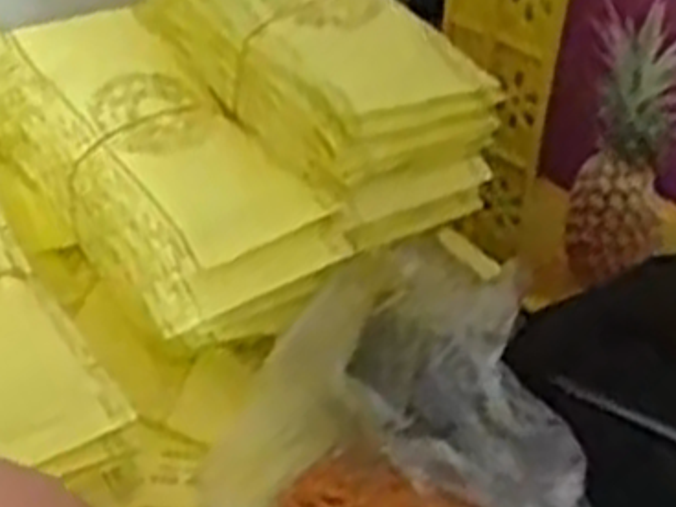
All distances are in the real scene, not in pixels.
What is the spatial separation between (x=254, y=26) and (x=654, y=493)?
264 millimetres

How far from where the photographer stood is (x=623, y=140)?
66.6 centimetres

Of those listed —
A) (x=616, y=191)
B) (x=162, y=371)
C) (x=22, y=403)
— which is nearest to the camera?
(x=22, y=403)

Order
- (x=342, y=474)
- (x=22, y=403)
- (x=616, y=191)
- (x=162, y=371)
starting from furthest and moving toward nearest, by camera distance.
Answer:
(x=616, y=191) > (x=162, y=371) > (x=342, y=474) > (x=22, y=403)

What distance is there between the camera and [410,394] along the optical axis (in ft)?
1.805

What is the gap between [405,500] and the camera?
536 millimetres

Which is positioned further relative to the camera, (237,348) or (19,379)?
(237,348)

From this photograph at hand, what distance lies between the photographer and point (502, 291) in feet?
1.801

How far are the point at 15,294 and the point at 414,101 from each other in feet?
0.629

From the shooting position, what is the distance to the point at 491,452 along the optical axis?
1.737ft

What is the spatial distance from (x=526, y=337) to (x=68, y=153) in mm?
243

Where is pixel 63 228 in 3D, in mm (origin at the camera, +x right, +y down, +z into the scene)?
(-130, -12, 666)

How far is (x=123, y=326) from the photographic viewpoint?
2.063 ft

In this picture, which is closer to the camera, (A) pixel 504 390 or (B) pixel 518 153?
(A) pixel 504 390

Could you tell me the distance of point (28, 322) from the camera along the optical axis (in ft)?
1.703

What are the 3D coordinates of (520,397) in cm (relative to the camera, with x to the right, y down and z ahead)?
(6.9, 5.4, 53.9)

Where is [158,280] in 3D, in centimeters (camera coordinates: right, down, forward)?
(-7.4, 1.1, 57.9)

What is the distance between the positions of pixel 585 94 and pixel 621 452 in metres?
0.188

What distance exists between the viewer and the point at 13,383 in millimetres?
501

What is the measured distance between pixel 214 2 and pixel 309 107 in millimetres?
85

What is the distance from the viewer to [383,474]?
1.800 feet

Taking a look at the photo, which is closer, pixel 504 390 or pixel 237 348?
pixel 504 390

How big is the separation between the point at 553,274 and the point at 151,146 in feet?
0.763
